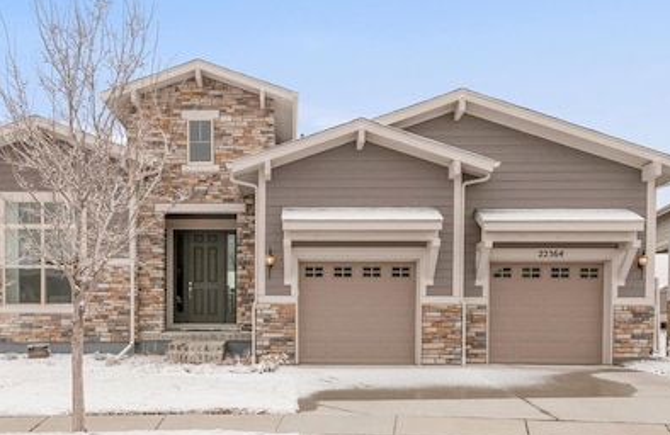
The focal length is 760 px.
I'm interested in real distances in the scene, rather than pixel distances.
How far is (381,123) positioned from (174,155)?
4.98 m

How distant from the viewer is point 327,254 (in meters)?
15.9

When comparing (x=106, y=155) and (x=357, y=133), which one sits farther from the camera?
(x=357, y=133)

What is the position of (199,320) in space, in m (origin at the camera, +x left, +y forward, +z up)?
(3.43, 18.96, -2.61)

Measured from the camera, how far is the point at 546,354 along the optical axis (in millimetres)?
16744

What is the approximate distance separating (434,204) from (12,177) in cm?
970

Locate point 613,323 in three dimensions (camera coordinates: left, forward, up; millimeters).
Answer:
(-5899, 16714, -2271)

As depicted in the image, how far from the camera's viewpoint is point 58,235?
917cm

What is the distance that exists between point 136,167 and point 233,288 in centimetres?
980

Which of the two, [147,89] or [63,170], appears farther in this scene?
[147,89]

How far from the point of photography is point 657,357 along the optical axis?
1719cm

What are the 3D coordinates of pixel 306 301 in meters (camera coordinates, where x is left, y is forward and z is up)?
(0.60, 16.00, -1.78)

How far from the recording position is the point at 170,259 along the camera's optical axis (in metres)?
18.6

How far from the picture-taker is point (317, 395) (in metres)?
11.5

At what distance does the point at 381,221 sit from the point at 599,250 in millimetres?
4879

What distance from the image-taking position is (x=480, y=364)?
16.1 m

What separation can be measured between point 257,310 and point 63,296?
515cm

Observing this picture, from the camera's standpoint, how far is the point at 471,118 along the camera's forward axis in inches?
697

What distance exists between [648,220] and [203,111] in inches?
408

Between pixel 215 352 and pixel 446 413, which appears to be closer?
pixel 446 413

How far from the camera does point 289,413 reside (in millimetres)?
10001
